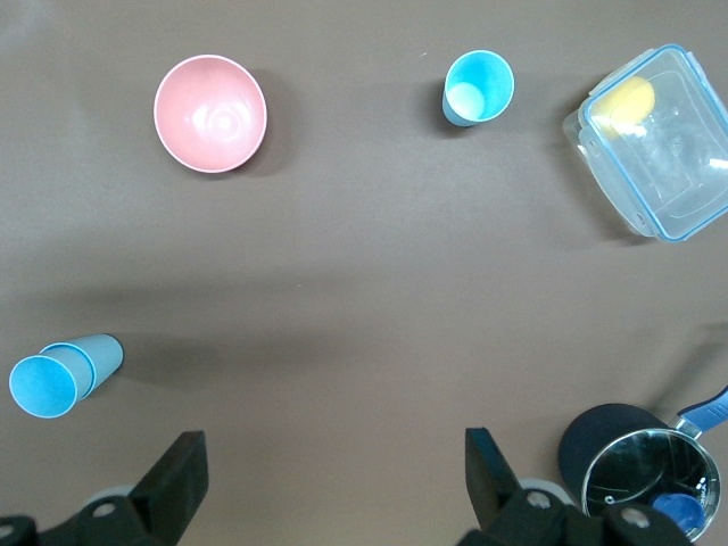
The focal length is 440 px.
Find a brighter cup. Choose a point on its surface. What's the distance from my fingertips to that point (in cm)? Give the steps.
Where the fingertips would meet: at (337, 435), depth ≈ 16.4 cm
Brighter cup: at (479, 80), depth ≈ 54.8 cm
Ahead = object depth - fingertip depth = 54.8 - 16.4 = 38.4 cm
Right of the fingertips ≈ 15.2 cm
Down from the fingertips ≈ -30.3 cm
Distance = √(ahead² + right² + down²) = √(38.4² + 15.2² + (-30.3)²) = 51.2 cm
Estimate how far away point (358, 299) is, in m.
0.600
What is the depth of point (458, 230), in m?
0.586
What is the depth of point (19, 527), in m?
0.097
